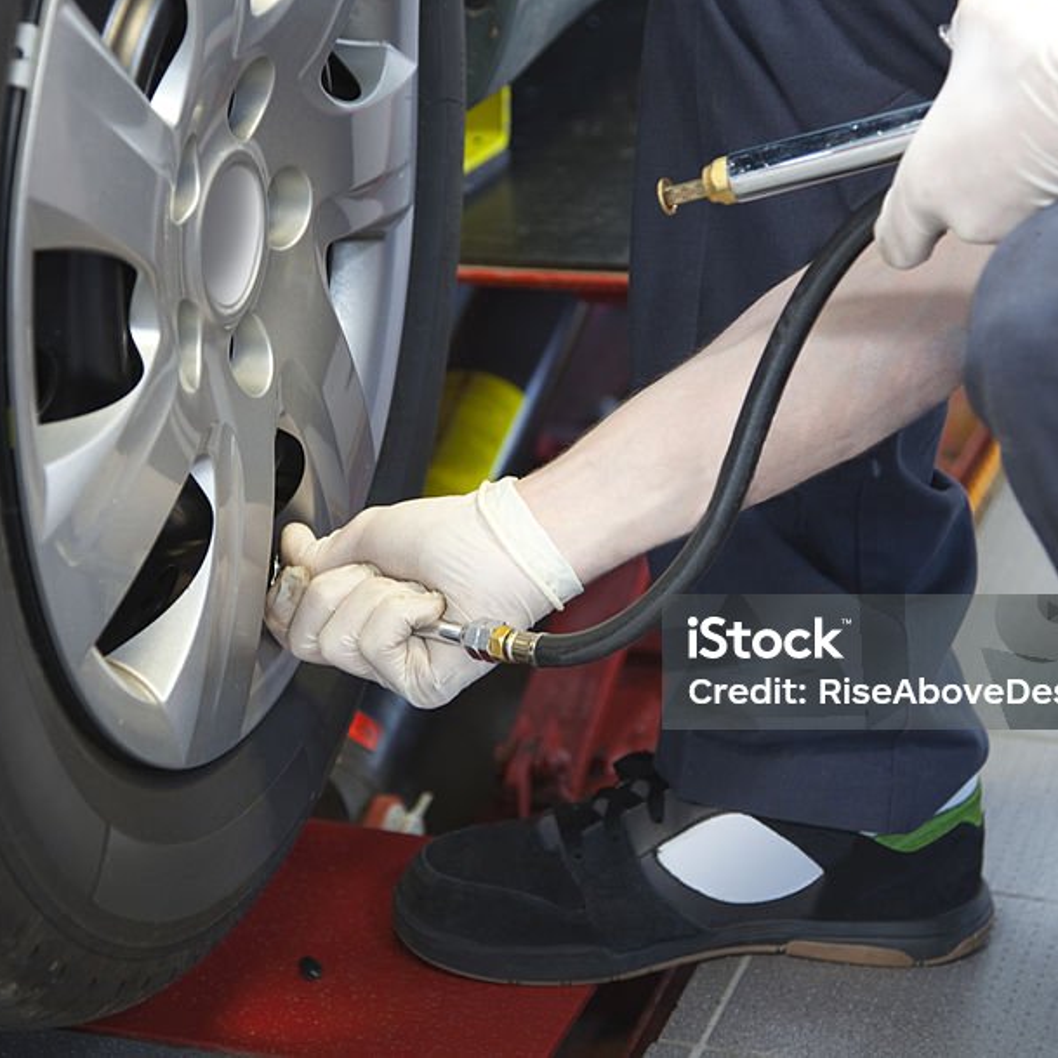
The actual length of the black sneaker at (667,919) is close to 0.29 m.
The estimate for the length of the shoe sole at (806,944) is 0.29 m.
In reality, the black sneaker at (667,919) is 0.11 m wide.
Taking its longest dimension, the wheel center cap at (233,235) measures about 0.07 m.
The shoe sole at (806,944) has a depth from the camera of 1.48 m.
